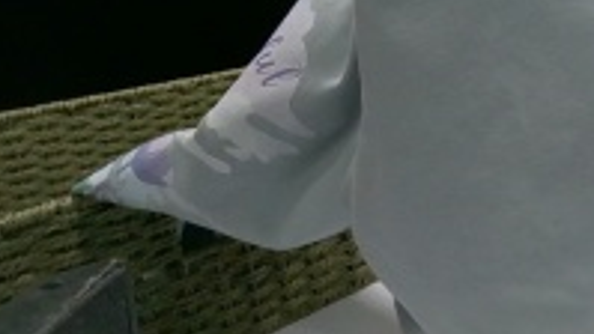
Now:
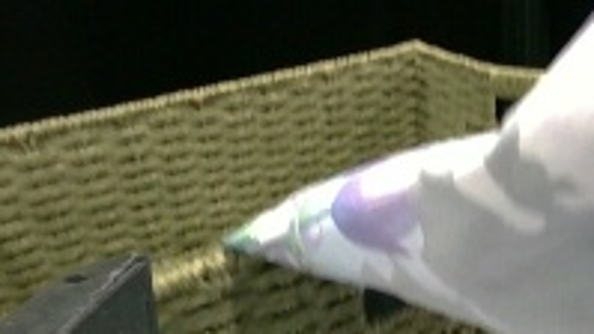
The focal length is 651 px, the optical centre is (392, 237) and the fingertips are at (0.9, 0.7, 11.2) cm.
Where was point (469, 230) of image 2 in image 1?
[192, 170]
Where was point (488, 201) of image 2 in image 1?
[195, 152]
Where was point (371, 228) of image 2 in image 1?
[149, 171]
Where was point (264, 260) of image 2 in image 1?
[98, 201]
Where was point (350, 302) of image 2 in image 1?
[170, 236]
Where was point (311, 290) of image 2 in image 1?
[138, 226]
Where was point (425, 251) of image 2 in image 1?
[174, 184]
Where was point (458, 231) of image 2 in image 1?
[187, 171]
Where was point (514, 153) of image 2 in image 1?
[204, 124]
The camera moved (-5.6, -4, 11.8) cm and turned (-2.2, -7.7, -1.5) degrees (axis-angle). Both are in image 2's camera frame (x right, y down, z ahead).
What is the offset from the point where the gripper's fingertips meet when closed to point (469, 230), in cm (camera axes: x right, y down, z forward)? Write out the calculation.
Match in image 1: (192, 170)
Lens distortion: small
Without the rotation = (192, 170) rotated by (2.2, 7.7, 1.5) degrees = (286, 143)
Shift in x = 286 - 469 = -183 px
Pixels from centre = 286 - 392 = -106 px
Depth = (focal length * move right - pixels from centre * move ahead) / shift = (651 * (-5.6) - (-106) * 11.8) / (-183) = (-3645.6 - (-1250.8)) / (-183) = -2394.8 / (-183) = 13.1 cm
Right of the camera = (x - centre x) * depth / focal length = (469 - 392) * 13.1 / 651 = 1.5 cm
Down from the camera = (y - centre y) * depth / focal length = (230 - 237) * 13.1 / 651 = -0.1 cm
Offset = (right, down, depth) - fingertips = (1.5, -0.1, 13.1) - (0.9, 0.7, 11.2) = (0.6, -0.8, 1.9) cm
Would closing now pinch that exact spot? no
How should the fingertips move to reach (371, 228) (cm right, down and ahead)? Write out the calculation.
Match in image 1: (149, 171)
Lens distortion: small
Without the rotation = (149, 171) rotated by (2.2, 7.7, 1.5) degrees = (246, 144)
Shift in x = 246 - 371 = -125 px
Pixels from centre = 246 - 392 = -146 px
Depth = (focal length * move right - pixels from centre * move ahead) / shift = (651 * (-5.6) - (-146) * 11.8) / (-125) = (-3645.6 - (-1722.8)) / (-125) = -1922.8 / (-125) = 15.4 cm
Right of the camera = (x - centre x) * depth / focal length = (371 - 392) * 15.4 / 651 = -0.5 cm
Down from the camera = (y - centre y) * depth / focal length = (228 - 237) * 15.4 / 651 = -0.2 cm
Offset = (right, down, depth) - fingertips = (-0.5, -0.2, 15.4) - (0.9, 0.7, 11.2) = (-1.4, -0.9, 4.2) cm
Would closing now pinch that exact spot? no
